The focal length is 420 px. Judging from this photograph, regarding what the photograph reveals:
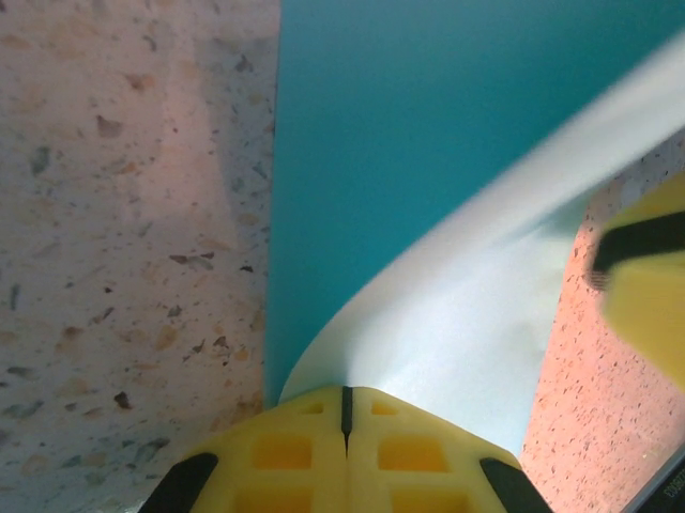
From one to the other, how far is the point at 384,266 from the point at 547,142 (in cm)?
5.6

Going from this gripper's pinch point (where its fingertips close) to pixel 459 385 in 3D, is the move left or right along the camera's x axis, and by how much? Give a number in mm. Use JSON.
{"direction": "right", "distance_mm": 32}

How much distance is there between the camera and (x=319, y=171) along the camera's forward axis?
7.4 centimetres

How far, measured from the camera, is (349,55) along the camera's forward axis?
70 millimetres

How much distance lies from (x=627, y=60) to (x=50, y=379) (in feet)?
0.499

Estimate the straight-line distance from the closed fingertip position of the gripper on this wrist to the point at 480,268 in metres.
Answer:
0.048

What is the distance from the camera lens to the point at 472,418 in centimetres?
12.8

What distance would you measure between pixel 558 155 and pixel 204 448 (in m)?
0.107

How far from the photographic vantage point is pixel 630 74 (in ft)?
0.385

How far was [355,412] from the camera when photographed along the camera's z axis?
0.077 meters

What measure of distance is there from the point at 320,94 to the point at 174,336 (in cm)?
4.7

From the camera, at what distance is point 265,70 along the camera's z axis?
64 millimetres

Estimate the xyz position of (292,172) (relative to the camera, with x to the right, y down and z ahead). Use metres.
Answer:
(-0.008, -0.014, 0.071)

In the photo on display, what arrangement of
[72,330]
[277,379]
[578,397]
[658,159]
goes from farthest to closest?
[578,397]
[658,159]
[277,379]
[72,330]

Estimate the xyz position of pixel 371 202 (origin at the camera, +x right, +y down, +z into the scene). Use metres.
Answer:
(0.006, -0.010, 0.082)

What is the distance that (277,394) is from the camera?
8.4 cm

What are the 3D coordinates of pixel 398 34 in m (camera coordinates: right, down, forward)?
(0.010, -0.039, 0.073)

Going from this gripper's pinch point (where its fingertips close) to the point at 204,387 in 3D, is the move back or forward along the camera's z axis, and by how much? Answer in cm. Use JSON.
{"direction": "back", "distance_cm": 1.8}

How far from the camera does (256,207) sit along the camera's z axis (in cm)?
7.0

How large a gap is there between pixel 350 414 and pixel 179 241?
0.042m

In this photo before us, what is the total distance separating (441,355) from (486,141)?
5.5 centimetres

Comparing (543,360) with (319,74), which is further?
(543,360)

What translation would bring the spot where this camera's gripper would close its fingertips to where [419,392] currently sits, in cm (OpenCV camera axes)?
(1.9, 0.2, 1.7)

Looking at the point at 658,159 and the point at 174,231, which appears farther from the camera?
the point at 658,159

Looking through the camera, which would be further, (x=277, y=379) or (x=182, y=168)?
(x=277, y=379)

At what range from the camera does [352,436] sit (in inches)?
2.69

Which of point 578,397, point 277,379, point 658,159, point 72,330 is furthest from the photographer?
point 578,397
